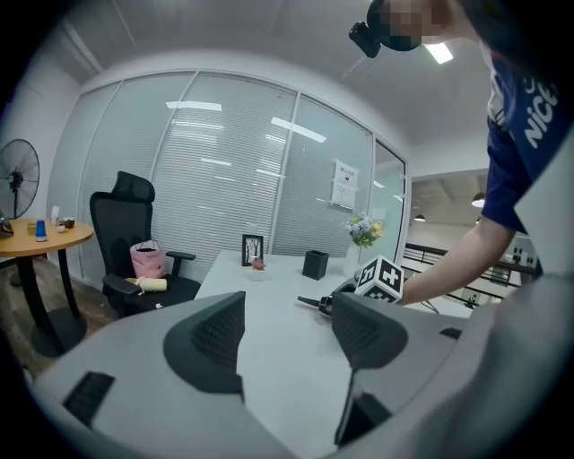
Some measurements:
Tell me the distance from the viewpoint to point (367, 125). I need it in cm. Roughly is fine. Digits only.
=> 137
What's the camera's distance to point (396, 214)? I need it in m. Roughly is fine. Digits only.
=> 1.80
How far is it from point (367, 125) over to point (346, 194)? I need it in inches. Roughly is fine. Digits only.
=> 43
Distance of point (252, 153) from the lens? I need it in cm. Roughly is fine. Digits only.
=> 101
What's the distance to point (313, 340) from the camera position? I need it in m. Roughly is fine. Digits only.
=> 0.24
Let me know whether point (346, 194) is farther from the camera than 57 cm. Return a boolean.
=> true
